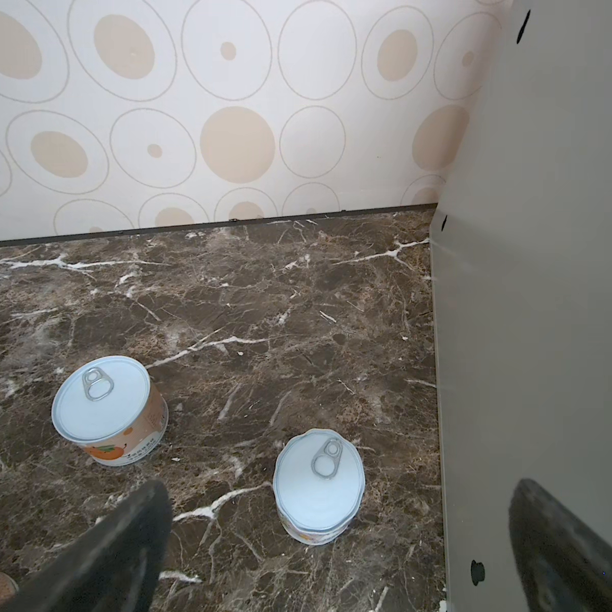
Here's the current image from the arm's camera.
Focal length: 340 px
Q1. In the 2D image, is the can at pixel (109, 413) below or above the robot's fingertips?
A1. above

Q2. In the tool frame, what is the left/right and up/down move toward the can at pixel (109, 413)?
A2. 191 mm to the left; 119 mm down

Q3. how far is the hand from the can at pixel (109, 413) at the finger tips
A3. approx. 278 mm

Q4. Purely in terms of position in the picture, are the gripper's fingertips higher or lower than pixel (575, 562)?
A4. higher

